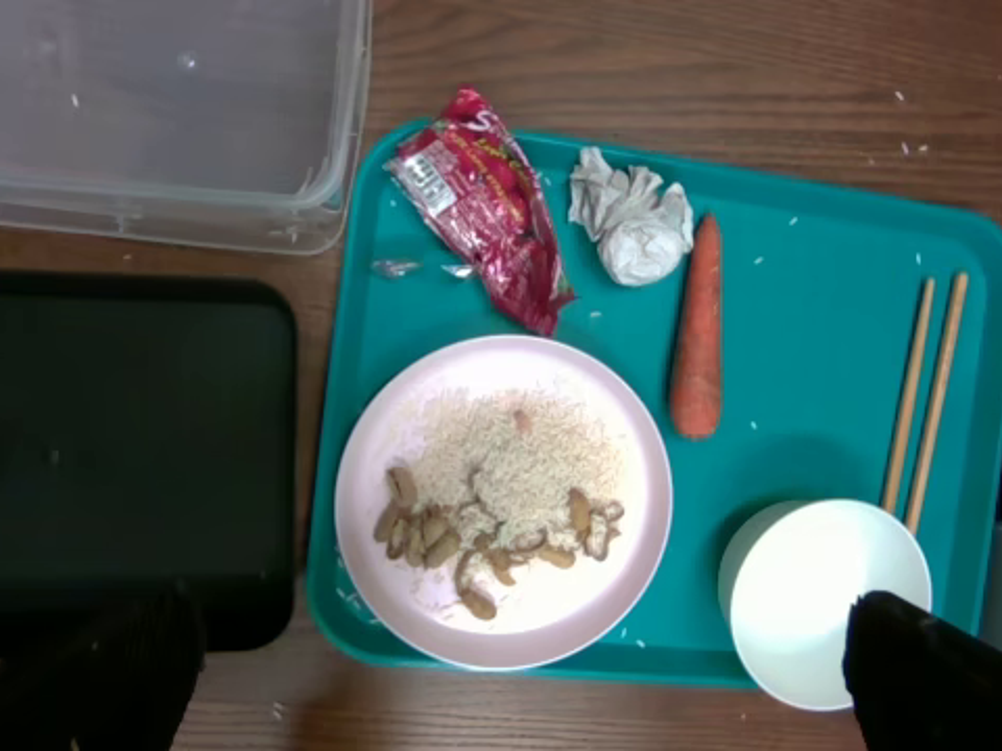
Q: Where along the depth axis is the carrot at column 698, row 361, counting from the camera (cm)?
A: 38.2 centimetres.
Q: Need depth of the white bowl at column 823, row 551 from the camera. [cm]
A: 39.7 centimetres.
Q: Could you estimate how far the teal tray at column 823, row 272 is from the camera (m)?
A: 0.416 metres.
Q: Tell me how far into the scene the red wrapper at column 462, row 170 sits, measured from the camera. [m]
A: 0.367 metres.
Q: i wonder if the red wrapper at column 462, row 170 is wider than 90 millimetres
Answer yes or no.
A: No.
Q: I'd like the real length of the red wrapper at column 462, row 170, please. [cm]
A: 11.7 centimetres.
